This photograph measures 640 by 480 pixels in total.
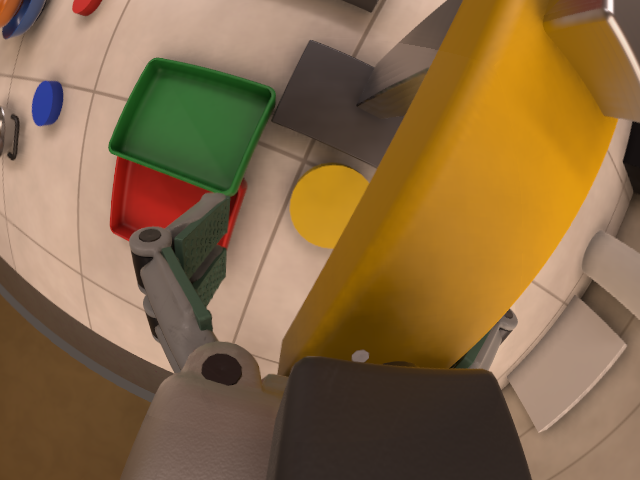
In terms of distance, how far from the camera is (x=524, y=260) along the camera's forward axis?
0.145 feet

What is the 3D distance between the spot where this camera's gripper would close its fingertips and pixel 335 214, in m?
0.13

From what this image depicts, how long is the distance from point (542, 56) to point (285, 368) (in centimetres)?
9.4

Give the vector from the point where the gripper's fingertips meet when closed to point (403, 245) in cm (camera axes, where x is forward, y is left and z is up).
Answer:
(-9.3, -0.9, 1.2)

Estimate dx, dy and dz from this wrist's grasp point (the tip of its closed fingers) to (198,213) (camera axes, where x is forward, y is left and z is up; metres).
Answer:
(-0.040, 0.055, 0.023)

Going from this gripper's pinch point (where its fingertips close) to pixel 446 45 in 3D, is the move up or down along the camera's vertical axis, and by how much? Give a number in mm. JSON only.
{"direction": "up", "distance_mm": 54}

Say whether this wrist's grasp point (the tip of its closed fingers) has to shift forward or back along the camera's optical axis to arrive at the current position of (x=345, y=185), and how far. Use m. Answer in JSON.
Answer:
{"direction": "forward", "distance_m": 0.111}

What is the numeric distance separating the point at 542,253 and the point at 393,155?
0.136ft

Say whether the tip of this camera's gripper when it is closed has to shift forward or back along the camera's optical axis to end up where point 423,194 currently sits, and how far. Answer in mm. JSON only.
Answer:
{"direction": "back", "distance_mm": 97}

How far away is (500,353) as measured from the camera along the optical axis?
41.1 cm

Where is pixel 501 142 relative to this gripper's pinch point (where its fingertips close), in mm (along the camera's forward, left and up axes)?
(-102, -24, 29)

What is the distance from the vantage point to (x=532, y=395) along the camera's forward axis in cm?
36.2

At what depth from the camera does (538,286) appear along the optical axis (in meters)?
0.34

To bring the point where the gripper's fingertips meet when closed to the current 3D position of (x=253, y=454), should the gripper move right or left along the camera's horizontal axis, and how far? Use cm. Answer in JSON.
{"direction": "left", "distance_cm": 1.6}

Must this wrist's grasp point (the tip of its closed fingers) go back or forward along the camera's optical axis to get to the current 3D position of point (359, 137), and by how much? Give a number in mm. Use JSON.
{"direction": "forward", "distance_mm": 92}

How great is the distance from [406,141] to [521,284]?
43mm

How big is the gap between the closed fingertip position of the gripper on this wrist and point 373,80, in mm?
148

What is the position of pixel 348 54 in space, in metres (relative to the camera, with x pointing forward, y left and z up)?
(0.211, -0.029, 0.186)

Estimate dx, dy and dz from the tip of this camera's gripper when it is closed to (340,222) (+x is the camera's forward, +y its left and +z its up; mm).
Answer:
(127, -15, 30)

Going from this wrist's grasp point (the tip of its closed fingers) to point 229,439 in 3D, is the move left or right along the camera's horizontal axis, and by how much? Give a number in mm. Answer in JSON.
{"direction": "left", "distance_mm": 20}
